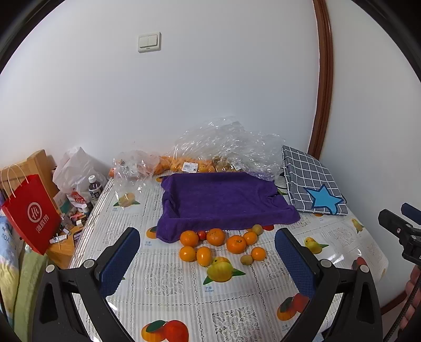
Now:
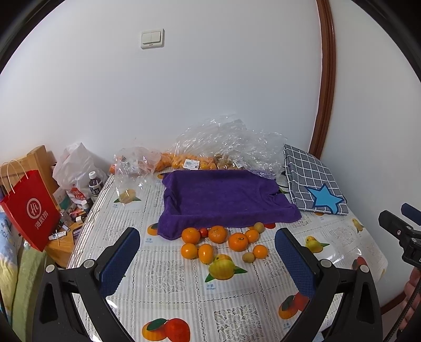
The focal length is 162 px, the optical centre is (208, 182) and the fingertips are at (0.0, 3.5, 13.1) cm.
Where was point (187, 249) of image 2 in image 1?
[185, 252]
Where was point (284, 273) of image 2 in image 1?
[282, 275]
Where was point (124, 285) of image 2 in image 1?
[124, 288]
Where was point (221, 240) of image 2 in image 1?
[220, 243]
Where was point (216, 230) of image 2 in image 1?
[214, 233]
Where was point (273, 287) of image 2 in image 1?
[272, 289]
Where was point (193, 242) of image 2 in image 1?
[191, 245]
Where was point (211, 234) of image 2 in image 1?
[209, 236]
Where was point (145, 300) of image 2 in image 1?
[144, 302]
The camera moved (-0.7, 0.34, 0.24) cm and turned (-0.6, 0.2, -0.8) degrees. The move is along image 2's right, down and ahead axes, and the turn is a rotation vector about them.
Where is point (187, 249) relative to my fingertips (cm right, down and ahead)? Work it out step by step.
Same point in image 1: (185, 252)
Lens distortion: small
Without the rotation = (185, 252) rotated by (0.6, -0.2, 0.8) degrees = (184, 250)
Parallax in x = 184 - 187 = -3 px, too small to triangulate
Estimated depth ≈ 30.4 cm
Right of the camera ≈ -4.1 cm
Down from the camera ≈ 13.5 cm
From the fingertips = (right, down, depth) - fingertips = (-4.1, 13.5, 30.4) - (0.0, 3.5, 13.1) = (-4.1, 10.0, 17.3) cm
Between the fingers? no
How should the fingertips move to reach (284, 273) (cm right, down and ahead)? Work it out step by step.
Same point in image 1: (282, 275)
Lens distortion: too large to triangulate
Estimated depth ≈ 27.6 cm
Right of the camera ≈ 16.1 cm
Down from the camera ≈ 19.3 cm
From the fingertips = (right, down, depth) - fingertips = (16.1, 19.3, 27.6) - (0.0, 3.5, 13.1) = (16.1, 15.8, 14.5) cm
Between the fingers? no
